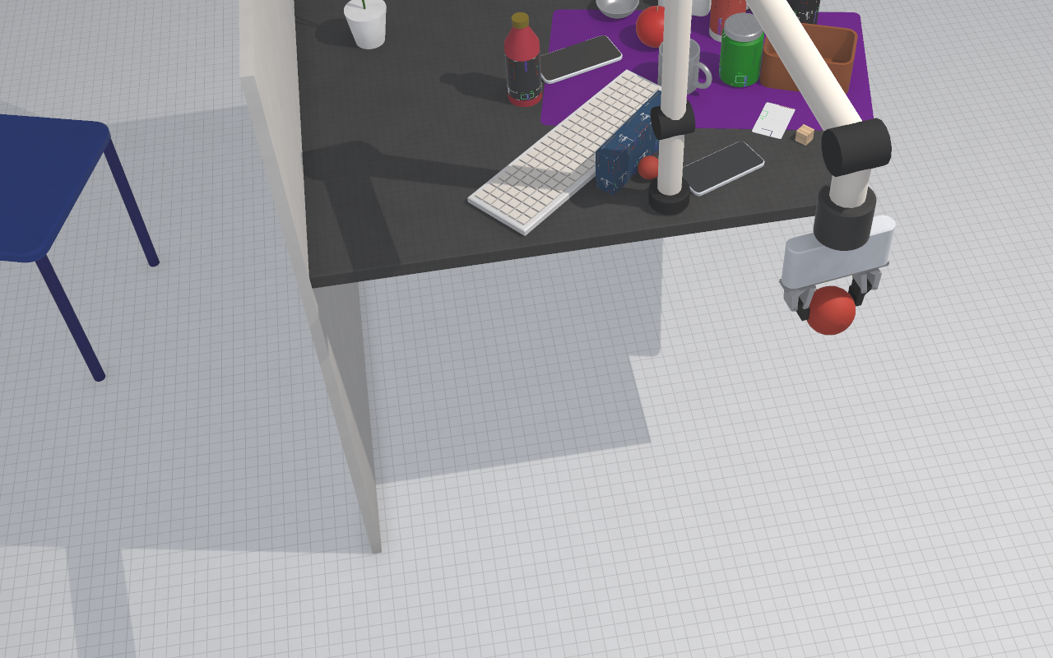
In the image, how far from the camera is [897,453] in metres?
2.855

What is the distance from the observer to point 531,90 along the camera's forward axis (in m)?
2.322

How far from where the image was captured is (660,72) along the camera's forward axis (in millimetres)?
2335

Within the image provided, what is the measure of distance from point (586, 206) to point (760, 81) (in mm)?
448

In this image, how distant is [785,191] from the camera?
2.174m

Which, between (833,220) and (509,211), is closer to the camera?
(833,220)

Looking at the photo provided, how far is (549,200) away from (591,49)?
420 mm

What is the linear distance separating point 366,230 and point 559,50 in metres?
0.562

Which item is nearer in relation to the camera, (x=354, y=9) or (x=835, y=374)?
(x=354, y=9)

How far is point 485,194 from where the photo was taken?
7.154 ft

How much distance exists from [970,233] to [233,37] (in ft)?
7.363

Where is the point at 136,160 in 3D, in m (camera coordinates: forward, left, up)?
(3.611, 1.096, 0.473)

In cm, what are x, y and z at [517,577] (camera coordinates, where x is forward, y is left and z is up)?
(270.4, 2.0, -52.4)

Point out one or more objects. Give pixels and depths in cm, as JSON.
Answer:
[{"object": "jar", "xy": [741, 50], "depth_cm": 228.2}, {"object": "card", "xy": [773, 120], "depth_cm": 228.9}]

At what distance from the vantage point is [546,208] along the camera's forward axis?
84.88 inches

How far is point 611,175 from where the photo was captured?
84.84 inches

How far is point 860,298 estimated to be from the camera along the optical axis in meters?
1.563

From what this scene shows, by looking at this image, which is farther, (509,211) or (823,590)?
(823,590)
